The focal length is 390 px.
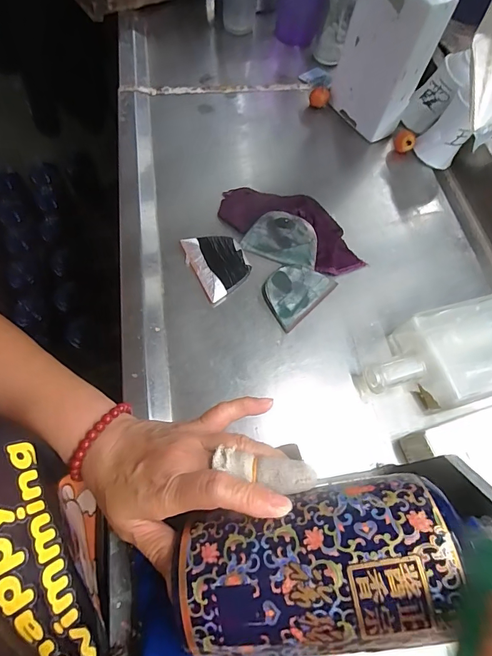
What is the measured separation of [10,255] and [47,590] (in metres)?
0.930

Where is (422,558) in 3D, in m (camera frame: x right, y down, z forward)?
(0.089, 0.116, 0.208)

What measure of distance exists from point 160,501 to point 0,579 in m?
0.088

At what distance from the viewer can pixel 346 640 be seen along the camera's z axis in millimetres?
209

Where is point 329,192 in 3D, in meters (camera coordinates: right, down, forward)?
(0.115, -0.191, 0.538)

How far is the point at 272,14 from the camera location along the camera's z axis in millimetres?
650

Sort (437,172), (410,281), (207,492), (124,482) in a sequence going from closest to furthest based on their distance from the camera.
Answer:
(207,492)
(124,482)
(410,281)
(437,172)

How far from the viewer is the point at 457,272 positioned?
46.8 cm

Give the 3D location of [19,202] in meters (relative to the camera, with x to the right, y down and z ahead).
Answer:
(-0.603, -0.336, 0.993)

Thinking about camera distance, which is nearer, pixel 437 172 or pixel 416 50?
pixel 416 50

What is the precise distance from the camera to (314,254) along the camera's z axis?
440mm

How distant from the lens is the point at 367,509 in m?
0.228

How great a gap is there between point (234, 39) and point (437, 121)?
1.235 feet

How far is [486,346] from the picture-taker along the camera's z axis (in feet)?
1.235

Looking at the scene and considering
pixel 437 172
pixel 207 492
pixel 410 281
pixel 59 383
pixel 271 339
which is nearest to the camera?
pixel 207 492

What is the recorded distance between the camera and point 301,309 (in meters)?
0.419

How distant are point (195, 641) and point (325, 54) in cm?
77.2

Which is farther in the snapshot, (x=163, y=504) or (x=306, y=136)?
(x=306, y=136)

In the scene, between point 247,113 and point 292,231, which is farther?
point 247,113

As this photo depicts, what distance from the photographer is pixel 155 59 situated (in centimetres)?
67.7

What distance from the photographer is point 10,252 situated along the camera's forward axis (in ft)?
3.115

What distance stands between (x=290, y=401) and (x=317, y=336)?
7.7 centimetres

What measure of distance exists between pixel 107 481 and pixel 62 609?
70mm
